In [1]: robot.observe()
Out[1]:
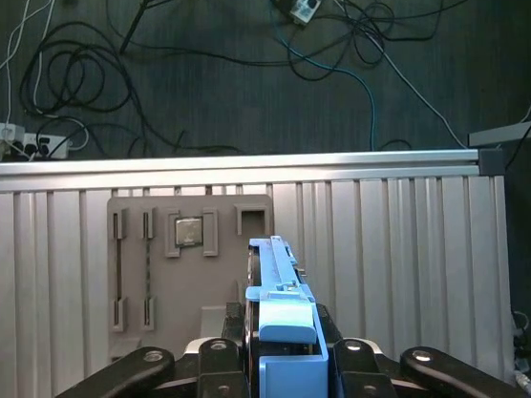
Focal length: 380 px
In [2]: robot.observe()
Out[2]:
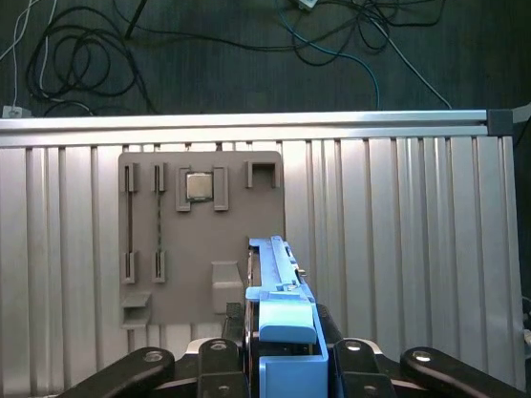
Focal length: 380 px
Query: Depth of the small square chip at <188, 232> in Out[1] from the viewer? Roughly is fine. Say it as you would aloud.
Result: forty-seven centimetres
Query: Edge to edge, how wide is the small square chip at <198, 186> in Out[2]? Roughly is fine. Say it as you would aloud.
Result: three centimetres
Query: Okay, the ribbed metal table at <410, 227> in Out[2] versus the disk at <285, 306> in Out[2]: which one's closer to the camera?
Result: the disk
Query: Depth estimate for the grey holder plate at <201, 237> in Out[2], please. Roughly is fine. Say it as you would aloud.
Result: forty-eight centimetres
